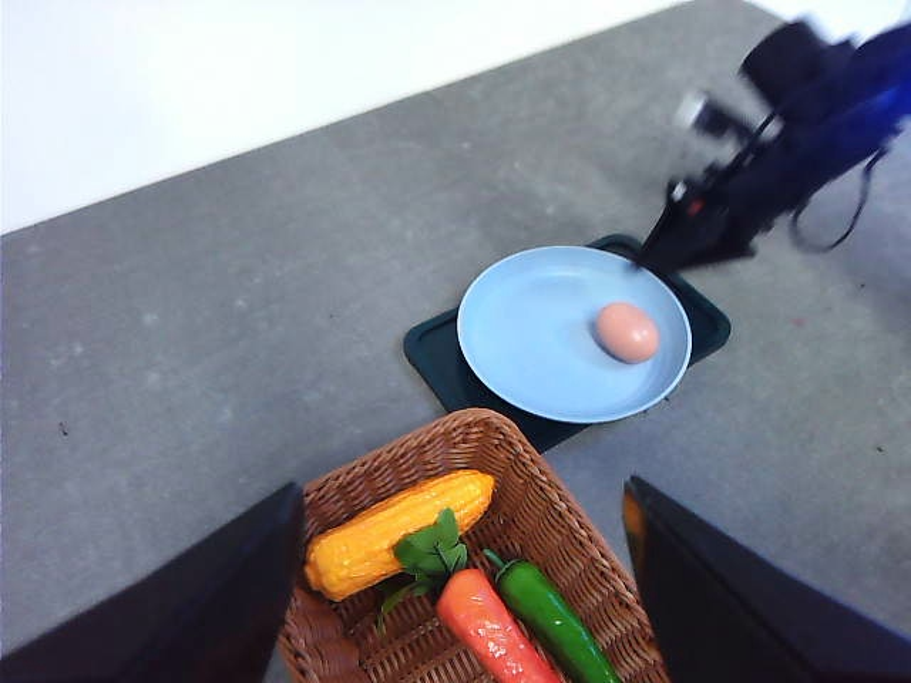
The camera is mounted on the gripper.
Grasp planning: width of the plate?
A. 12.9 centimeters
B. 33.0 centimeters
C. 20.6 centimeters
C
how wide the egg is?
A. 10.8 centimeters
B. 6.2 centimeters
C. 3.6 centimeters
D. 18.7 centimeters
B
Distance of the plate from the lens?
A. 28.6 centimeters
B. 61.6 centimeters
B
